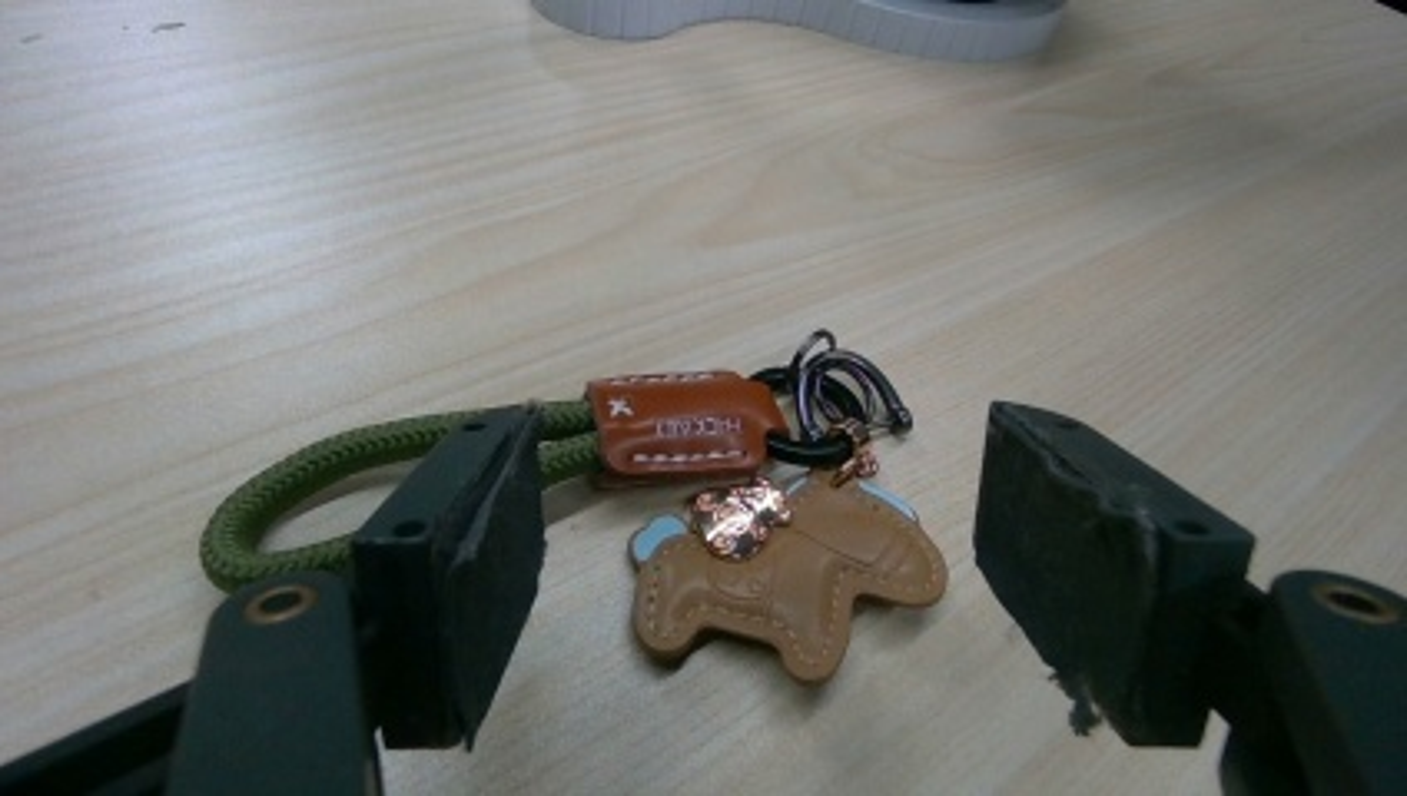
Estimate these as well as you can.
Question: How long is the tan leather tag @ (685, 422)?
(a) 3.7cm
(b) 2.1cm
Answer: (a) 3.7cm

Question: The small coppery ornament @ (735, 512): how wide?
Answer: 1.8cm

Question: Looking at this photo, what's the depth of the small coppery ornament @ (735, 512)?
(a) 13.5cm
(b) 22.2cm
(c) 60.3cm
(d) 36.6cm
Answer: (a) 13.5cm

